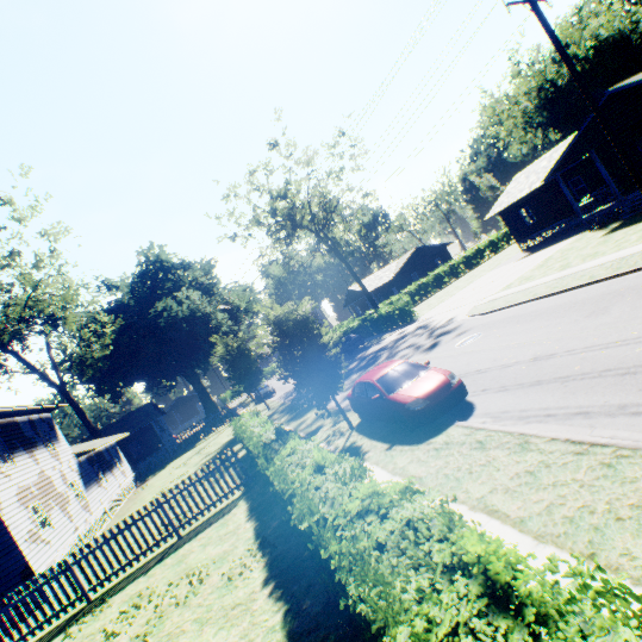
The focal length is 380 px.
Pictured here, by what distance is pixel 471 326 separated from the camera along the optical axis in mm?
18634

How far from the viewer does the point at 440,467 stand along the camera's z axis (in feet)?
25.1

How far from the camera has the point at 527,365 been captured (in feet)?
33.9

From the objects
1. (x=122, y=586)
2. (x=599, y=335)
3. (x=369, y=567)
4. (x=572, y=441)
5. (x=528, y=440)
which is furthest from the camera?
(x=122, y=586)

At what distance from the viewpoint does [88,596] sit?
12.2 meters

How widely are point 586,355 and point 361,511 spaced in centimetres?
742

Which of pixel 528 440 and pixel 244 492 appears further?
pixel 244 492

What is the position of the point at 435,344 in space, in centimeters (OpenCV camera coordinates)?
(579, 123, 1931)

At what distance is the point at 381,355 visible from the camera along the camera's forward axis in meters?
25.6

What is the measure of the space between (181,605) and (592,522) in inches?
336

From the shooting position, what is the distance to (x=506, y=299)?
19377 mm

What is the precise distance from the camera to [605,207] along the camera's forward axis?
23.8 meters

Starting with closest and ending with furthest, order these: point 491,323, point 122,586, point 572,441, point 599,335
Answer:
point 572,441 → point 599,335 → point 122,586 → point 491,323

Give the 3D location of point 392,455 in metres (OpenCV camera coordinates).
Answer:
(1.78, 3.37, 9.45)

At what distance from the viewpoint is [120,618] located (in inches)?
379

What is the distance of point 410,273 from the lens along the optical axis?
5704 centimetres

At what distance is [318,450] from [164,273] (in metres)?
58.1

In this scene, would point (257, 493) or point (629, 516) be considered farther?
point (257, 493)

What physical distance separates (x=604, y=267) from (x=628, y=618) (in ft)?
53.6

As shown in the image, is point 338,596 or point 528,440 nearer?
point 338,596

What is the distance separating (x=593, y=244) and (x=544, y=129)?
41161 millimetres

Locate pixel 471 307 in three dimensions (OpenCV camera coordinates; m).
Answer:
(9.12, -0.77, 23.18)

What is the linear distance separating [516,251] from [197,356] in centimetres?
4131
